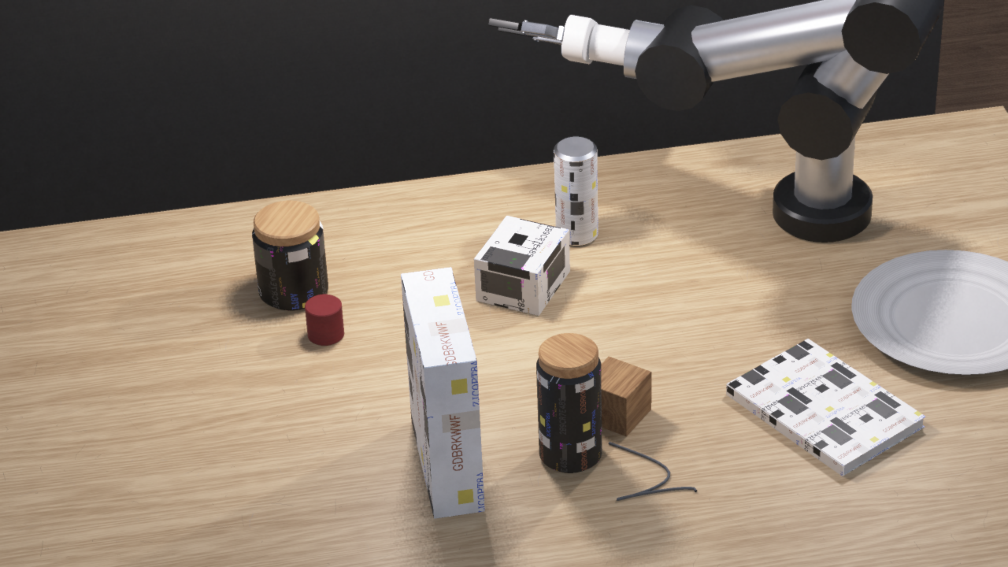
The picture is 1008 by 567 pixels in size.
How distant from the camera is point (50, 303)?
9.866 feet

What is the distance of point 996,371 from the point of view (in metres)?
2.813

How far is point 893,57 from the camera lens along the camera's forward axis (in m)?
2.866

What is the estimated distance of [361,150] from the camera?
3497 mm

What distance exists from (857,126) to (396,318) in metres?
0.602

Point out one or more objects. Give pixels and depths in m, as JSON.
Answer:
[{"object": "plate", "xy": [938, 310], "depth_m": 2.929}]

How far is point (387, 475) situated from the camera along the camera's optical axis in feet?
8.952

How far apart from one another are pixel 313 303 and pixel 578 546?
0.492m

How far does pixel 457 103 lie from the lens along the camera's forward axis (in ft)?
11.414

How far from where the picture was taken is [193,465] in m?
2.753

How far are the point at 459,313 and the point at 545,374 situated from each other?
0.118m

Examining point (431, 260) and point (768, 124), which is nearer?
point (431, 260)

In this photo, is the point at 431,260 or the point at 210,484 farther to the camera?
the point at 431,260

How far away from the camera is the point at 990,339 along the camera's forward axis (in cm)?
288.2

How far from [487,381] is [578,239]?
284 millimetres

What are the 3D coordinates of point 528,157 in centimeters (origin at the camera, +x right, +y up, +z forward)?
(3.6, 18.2, 355.4)

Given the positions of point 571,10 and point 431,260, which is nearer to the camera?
point 431,260

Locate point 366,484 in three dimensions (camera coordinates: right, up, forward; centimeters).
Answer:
(-15.2, -22.2, 271.7)
